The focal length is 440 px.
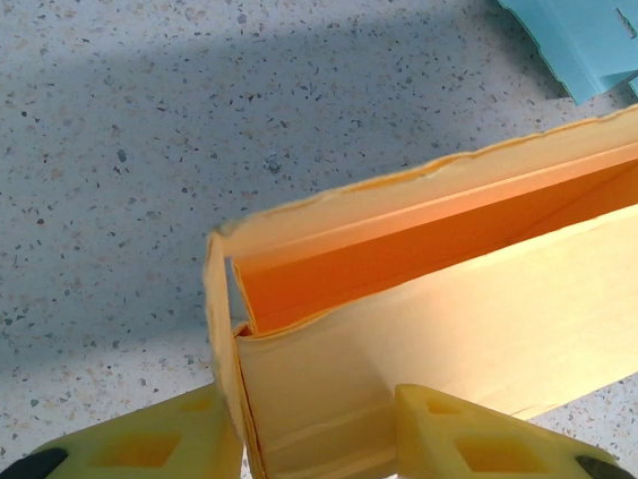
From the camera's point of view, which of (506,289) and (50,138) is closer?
(506,289)

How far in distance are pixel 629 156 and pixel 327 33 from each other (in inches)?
5.67

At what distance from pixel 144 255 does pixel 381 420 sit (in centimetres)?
12.7

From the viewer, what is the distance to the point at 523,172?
0.355 ft

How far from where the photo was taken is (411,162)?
214mm

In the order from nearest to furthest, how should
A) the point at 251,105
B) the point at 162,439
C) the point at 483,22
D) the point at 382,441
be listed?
the point at 162,439 → the point at 382,441 → the point at 251,105 → the point at 483,22

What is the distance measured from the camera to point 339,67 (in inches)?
8.41

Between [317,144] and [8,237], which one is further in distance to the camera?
[317,144]

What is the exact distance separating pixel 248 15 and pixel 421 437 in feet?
0.656

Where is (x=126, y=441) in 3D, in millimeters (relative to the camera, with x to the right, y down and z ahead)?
(-31, 32, 70)

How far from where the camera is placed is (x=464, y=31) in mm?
233

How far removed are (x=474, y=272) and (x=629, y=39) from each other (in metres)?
0.246

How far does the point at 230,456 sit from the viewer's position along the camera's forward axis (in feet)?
0.264

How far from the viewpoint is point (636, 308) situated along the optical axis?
0.354ft

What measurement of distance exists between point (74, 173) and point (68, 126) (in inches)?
0.81

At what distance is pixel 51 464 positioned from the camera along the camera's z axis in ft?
0.196

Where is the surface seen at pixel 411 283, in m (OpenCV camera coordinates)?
(0.020, 0.010, 0.097)

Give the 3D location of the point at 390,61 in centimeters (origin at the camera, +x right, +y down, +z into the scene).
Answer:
(3.6, -8.8, 22.0)

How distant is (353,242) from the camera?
0.112 meters

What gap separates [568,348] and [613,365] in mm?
13

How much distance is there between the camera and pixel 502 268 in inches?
4.02

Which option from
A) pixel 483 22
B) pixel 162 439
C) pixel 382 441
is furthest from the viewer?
pixel 483 22

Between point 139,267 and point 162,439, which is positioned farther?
point 139,267
